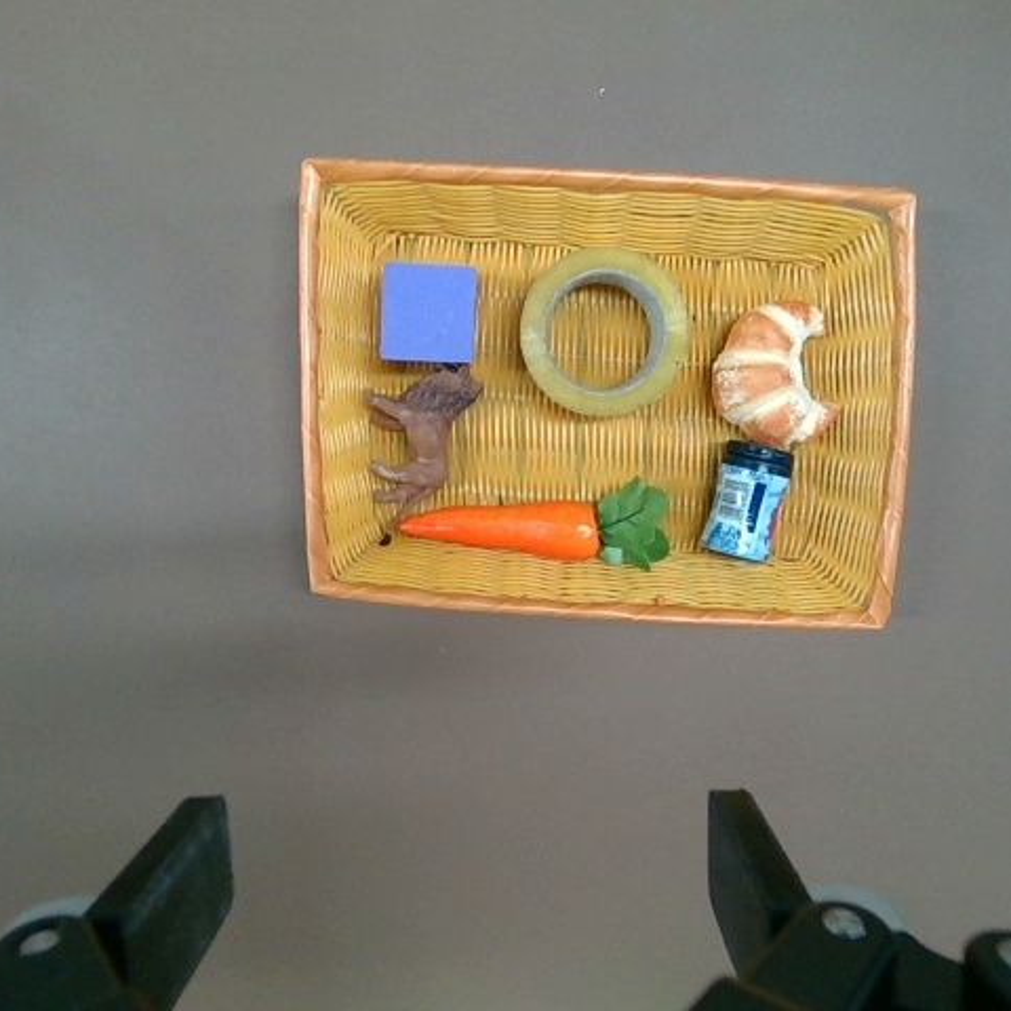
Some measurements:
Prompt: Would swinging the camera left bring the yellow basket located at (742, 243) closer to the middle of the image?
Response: no

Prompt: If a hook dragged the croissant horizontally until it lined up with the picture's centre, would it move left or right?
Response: left

